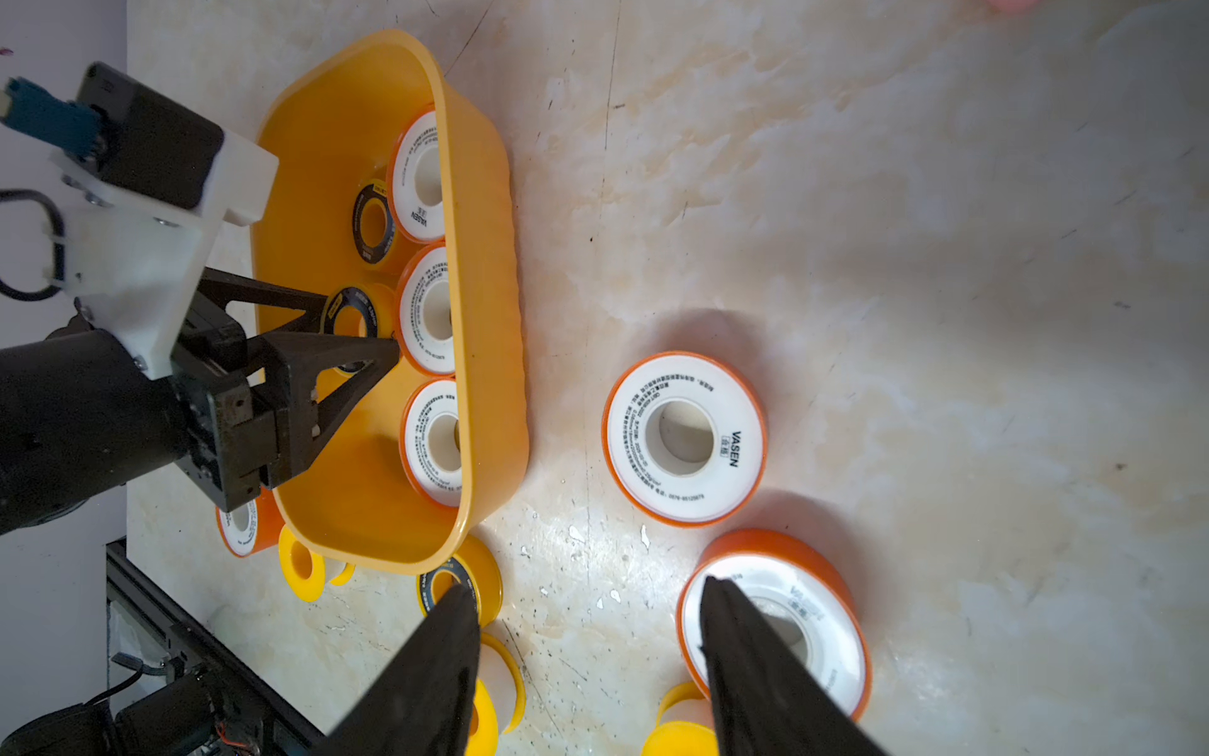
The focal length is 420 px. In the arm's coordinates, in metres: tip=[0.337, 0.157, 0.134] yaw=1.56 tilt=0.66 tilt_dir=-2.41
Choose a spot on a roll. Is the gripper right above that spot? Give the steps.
Roll: at (682, 426)
Where the gripper would land: (698, 493)
Error right in the picture ~ -0.013 m
Error up in the picture ~ 0.023 m
Picture right, in the arm's axes = (cos(yaw), sin(yaw)) = (cos(1.56), sin(1.56)) = (0.011, 1.000)
Picture up, in the arm's axes = (-sin(yaw), cos(yaw)) = (-1.000, 0.011)
Move = error right * picture right + error up * picture up = -0.013 * (0.011, 1.000) + 0.023 * (-1.000, 0.011) = (-0.023, -0.013) m
Goal = tip + move = (0.337, 0.157) + (-0.023, -0.013) = (0.314, 0.144) m
Distance to move = sqrt((-0.023)**2 + (-0.013)**2) = 0.026 m
Lined up (within 0.02 m)? 0.026 >= 0.02, so no
